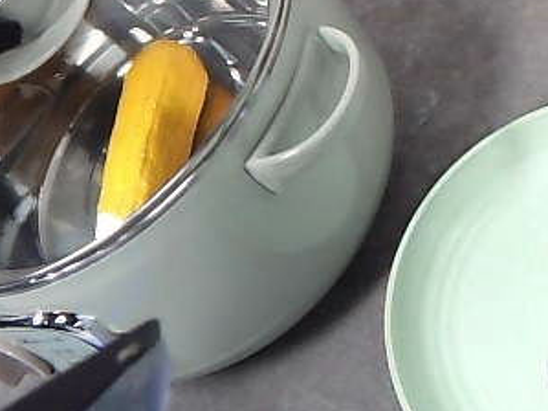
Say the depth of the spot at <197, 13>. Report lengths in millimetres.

497 millimetres.

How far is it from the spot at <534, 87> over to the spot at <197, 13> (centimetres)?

20.3 centimetres.

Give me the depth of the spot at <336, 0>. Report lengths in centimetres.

38.9 centimetres.

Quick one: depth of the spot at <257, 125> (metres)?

0.340 metres.

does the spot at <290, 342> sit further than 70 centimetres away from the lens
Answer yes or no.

No.

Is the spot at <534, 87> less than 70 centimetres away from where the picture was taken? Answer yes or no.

Yes.

